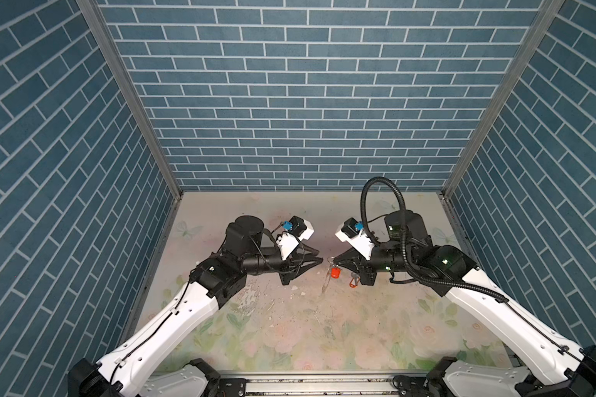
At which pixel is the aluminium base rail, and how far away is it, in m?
(323, 392), 0.766 m
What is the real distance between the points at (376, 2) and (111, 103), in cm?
79.9
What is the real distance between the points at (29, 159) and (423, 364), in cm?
107.2
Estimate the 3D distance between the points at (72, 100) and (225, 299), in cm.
63.1
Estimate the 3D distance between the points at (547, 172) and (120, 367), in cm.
104.6
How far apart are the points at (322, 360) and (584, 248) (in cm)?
70.8
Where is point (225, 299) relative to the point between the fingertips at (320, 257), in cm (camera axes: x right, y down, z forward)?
-18.7, 5.9, -13.6
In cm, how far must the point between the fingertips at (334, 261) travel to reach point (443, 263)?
26.1
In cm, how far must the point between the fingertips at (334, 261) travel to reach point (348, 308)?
29.2
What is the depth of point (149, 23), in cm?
78.0
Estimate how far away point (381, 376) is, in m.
0.80
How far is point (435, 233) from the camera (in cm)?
111.9
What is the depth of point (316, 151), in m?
1.11
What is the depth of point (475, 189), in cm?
108.8
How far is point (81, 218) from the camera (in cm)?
72.0
